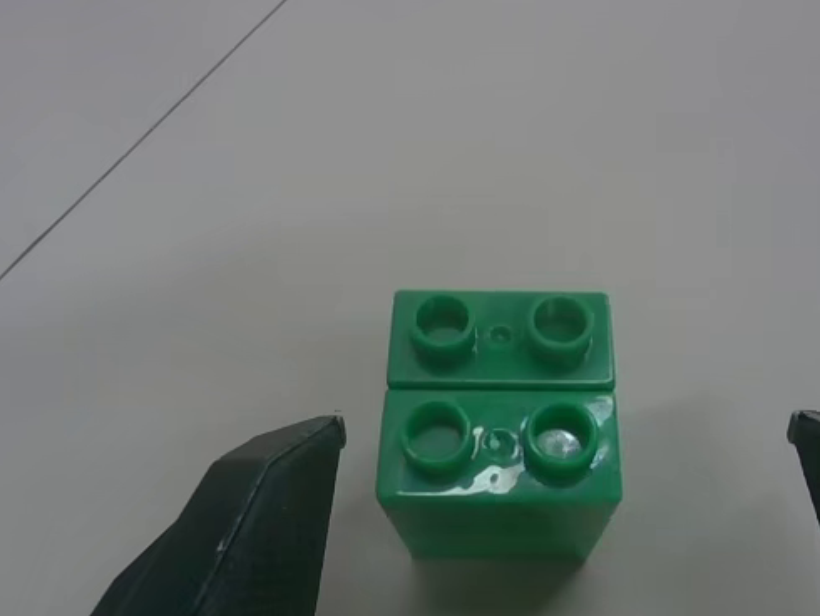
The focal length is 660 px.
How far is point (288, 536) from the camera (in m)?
0.076
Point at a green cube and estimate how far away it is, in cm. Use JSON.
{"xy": [502, 426], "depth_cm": 9.5}
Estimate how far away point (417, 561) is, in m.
0.114
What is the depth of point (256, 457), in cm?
7.4
